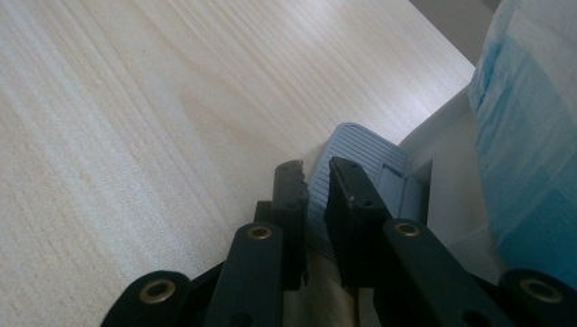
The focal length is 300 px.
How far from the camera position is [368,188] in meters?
0.081

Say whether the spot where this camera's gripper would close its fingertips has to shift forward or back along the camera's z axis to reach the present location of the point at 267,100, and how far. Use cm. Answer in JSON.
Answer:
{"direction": "forward", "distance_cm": 3.6}

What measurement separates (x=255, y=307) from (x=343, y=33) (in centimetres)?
22.1

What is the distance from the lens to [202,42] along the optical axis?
0.148 meters

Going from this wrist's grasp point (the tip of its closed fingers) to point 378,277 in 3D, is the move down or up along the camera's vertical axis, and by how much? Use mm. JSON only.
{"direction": "down", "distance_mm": 21}

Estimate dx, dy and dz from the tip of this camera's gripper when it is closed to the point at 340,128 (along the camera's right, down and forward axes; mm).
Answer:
(14, -22, 18)

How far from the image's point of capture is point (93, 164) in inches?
3.75

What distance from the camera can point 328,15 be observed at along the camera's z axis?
0.230 meters

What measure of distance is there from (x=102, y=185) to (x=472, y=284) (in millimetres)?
101

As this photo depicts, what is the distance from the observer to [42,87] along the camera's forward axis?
3.95 inches

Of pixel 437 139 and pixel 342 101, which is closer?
pixel 437 139

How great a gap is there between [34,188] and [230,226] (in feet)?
0.193

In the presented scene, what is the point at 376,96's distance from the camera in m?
0.199

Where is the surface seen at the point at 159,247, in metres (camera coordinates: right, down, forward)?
(-0.040, 0.026, 0.092)

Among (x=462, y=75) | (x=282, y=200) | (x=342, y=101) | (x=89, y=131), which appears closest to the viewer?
(x=282, y=200)

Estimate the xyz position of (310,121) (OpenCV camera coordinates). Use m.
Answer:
(0.012, -0.022, 0.155)

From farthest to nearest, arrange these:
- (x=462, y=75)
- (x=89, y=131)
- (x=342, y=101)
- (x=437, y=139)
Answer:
1. (x=462, y=75)
2. (x=342, y=101)
3. (x=437, y=139)
4. (x=89, y=131)

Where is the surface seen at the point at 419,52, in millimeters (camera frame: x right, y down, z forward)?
(125, -105, 280)

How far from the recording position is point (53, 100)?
10.0 centimetres

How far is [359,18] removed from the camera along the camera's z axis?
0.254 m

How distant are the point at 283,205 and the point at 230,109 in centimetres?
7.2

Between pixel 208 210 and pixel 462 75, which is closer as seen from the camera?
pixel 208 210

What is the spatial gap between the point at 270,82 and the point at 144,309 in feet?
0.417

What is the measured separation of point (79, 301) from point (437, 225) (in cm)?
10.2

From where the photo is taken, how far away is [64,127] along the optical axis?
0.318 feet

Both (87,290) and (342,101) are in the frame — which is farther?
(342,101)

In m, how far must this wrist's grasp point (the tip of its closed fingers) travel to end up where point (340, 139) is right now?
0.026
